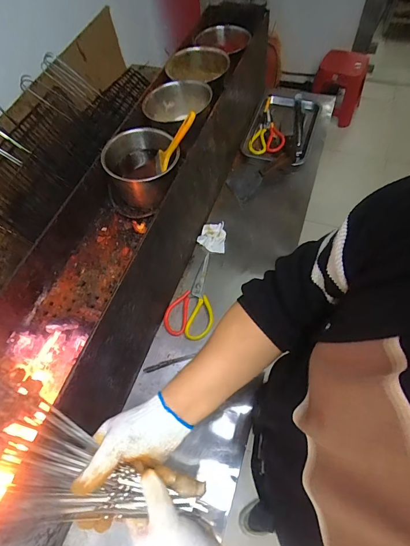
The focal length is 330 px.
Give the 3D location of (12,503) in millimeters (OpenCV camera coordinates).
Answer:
(-225, 270, 391)

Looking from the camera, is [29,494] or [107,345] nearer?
[29,494]

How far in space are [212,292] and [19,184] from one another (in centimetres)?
57.4

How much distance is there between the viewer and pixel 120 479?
0.412 metres

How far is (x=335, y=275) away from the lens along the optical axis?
0.318 m

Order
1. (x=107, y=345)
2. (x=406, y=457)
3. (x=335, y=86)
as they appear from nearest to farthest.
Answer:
(x=406, y=457) → (x=107, y=345) → (x=335, y=86)

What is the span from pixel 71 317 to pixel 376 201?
53.7 cm

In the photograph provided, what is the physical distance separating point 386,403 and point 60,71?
1121mm

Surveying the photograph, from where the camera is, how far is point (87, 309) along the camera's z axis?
617mm

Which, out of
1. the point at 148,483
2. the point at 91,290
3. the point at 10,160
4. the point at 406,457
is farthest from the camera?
the point at 10,160

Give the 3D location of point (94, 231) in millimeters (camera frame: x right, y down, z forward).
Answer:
(-237, -89, 721)

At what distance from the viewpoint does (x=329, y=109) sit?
1066 mm

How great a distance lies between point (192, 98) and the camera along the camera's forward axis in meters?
0.831

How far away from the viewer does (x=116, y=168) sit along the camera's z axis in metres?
0.720

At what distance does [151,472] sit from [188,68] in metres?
1.005

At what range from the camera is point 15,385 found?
1.466ft

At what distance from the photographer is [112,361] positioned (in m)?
0.620

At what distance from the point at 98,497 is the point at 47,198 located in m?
0.743

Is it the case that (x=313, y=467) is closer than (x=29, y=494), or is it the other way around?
(x=313, y=467)

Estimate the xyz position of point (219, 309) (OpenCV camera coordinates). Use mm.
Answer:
(33, 84, 777)

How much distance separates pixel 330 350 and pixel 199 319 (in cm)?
49.1

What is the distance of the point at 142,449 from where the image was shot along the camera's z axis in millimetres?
402

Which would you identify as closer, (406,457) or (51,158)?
(406,457)
